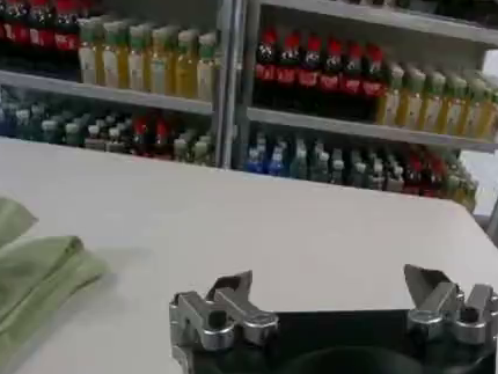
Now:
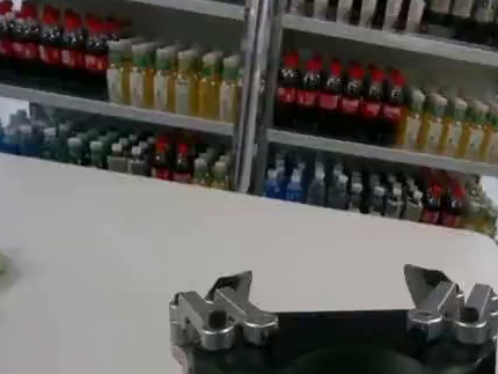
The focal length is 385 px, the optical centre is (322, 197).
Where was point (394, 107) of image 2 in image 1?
[374, 83]
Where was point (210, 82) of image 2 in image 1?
[187, 61]
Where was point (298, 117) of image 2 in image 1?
[278, 95]
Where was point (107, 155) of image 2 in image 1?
[84, 138]
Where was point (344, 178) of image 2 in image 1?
[325, 156]
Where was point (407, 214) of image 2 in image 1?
[388, 190]
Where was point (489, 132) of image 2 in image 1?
[467, 107]
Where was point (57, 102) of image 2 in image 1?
[28, 83]
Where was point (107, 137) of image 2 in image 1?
[83, 119]
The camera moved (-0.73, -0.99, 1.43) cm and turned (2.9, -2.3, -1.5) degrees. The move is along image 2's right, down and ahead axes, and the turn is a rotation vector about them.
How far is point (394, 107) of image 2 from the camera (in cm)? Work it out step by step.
Match in image 1: (374, 83)
Lens distortion: small
With the camera's turn undone = (374, 83) rotated by (-2.9, 2.3, 1.5) degrees = (392, 105)
Parallax in x = 392 − 394 = -2 px, too small to triangulate
Estimated depth ≈ 126.9 cm
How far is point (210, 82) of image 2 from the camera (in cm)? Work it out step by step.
Match in image 1: (187, 61)
Lens distortion: small
With the camera's turn undone = (187, 61) rotated by (-2.9, 2.3, 1.5) degrees = (209, 81)
Parallax in x = 209 − 210 = -1 px, too small to triangulate
Estimated depth ≈ 124.8 cm
